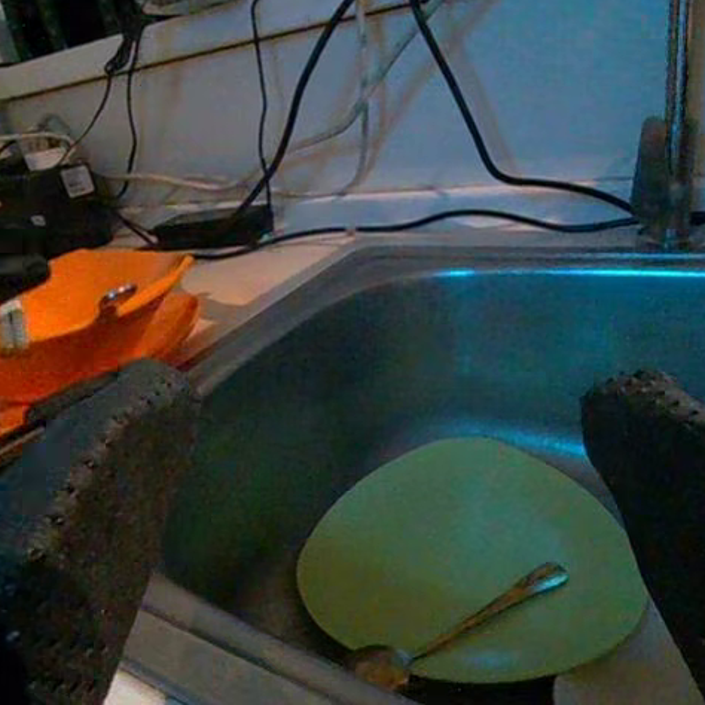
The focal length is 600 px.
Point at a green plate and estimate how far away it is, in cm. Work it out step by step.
Position in the image: (467, 557)
Edges: (331, 507), (634, 630)
Size in the image = sqrt((634 - 331)^2 + (630 - 507)^2) = 327 px
Actual size: about 23.0 cm
Distance = focal length * actual size / size in the image = 600 * 23.0 / 327 = 42.2 cm
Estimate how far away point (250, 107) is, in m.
0.624
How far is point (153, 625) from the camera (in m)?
0.209
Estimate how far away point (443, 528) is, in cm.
44.3
